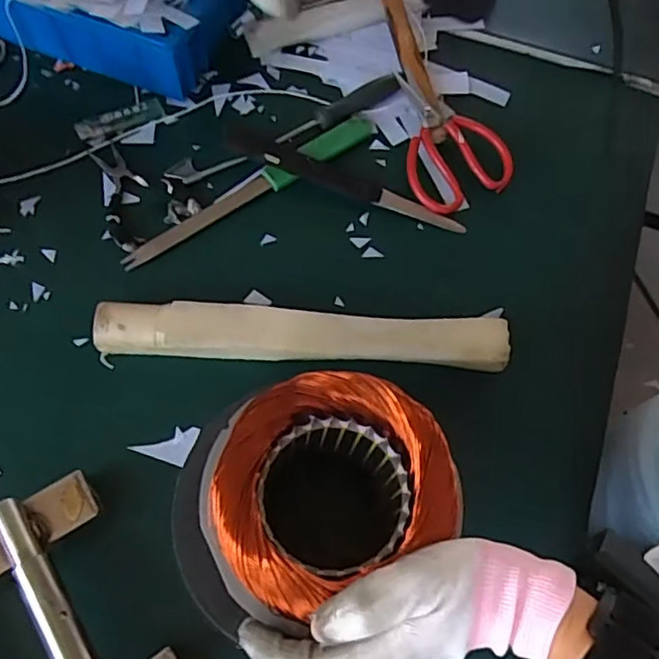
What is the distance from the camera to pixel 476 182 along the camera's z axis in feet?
1.918

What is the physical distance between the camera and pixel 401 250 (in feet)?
1.839

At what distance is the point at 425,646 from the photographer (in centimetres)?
28.5

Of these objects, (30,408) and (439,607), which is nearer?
(439,607)

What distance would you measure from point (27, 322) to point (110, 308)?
7.8cm

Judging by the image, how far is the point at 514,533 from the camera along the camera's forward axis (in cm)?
61.7

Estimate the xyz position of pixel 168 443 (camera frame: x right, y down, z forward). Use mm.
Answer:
(-126, 90, 476)

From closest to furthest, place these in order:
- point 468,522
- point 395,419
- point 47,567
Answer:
point 395,419, point 47,567, point 468,522

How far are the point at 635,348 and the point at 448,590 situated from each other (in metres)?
1.181

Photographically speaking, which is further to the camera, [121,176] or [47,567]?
[121,176]

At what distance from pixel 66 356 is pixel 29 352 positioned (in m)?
0.030

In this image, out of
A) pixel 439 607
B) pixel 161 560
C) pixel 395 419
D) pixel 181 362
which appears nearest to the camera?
pixel 439 607

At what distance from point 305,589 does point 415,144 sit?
429 mm

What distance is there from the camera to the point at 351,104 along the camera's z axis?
60.9 cm

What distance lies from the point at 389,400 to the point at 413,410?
16 millimetres

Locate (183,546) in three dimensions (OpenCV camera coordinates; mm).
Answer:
(-105, 156, 434)

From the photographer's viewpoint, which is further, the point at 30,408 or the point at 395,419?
the point at 30,408

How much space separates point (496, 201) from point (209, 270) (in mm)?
279

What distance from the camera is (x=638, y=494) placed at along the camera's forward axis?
523 mm

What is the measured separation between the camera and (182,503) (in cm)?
45.3

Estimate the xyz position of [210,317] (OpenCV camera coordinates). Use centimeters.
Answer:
(-9.6, -1.0, 48.7)

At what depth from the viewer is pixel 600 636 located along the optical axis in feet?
0.909

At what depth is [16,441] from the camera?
46.6 cm
